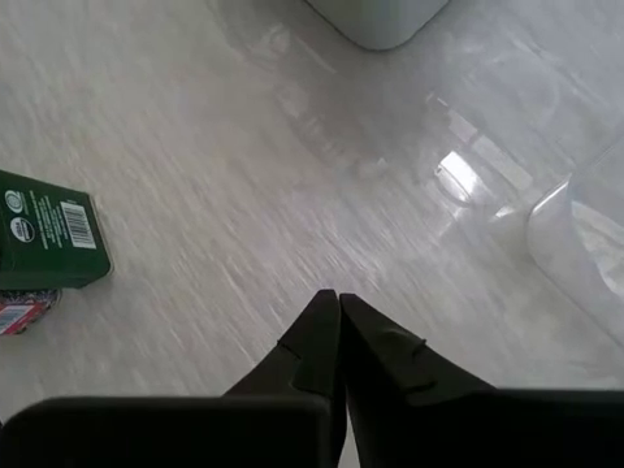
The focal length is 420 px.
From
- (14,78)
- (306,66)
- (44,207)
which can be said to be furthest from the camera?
(14,78)

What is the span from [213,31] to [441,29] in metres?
0.139

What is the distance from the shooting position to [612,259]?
0.672 feet

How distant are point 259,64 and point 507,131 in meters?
0.147

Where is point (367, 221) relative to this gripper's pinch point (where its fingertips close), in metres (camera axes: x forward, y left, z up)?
(0.122, -0.024, 0.026)

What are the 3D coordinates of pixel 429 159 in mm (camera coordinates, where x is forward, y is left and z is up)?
(228, -63, 40)

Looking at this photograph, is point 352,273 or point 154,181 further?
point 154,181

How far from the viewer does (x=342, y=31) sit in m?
0.244

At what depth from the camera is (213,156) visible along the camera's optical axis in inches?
10.05

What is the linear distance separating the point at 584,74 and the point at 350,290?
0.162 m

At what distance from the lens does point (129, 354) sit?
0.251 m

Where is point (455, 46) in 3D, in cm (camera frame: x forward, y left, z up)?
(23.2, -7.8, 10.2)

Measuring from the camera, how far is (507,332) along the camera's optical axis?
0.211m

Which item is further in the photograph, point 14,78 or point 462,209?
point 14,78

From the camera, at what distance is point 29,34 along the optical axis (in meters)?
0.298

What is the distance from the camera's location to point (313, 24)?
251 mm

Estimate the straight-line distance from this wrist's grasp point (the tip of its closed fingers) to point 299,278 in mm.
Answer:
127

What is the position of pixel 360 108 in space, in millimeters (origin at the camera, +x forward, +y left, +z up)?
(239, -27, 71)

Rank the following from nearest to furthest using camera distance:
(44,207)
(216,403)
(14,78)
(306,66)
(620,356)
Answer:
(216,403) → (620,356) → (44,207) → (306,66) → (14,78)

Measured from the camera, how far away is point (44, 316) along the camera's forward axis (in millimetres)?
266

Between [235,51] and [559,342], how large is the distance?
0.793 feet

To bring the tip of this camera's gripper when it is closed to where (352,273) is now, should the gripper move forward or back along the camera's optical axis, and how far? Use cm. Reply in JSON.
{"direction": "forward", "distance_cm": 12.0}

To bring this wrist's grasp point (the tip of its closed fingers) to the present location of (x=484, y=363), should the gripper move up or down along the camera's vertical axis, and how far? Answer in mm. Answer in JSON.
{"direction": "down", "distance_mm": 45}

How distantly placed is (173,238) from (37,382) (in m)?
0.132

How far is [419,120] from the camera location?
0.232 meters

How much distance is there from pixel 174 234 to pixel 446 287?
159mm

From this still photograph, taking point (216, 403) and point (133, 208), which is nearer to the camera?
point (216, 403)
